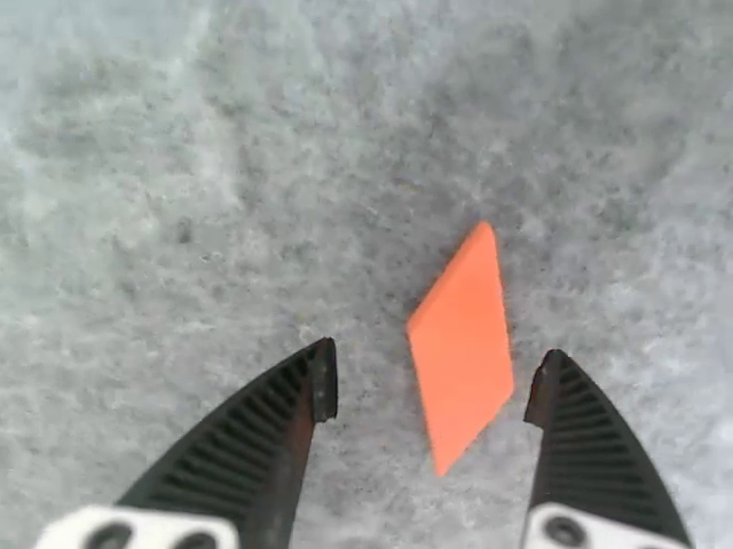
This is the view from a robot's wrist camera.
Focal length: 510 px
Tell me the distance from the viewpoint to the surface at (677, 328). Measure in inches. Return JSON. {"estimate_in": 5.8}
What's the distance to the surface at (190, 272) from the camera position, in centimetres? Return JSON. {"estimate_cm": 13.7}
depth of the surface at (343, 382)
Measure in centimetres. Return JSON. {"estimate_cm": 15.1}
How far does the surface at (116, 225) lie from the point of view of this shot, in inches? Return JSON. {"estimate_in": 5.2}
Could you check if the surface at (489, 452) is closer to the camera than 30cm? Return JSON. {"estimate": true}
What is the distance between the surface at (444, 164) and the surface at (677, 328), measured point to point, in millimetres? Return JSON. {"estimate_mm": 83}
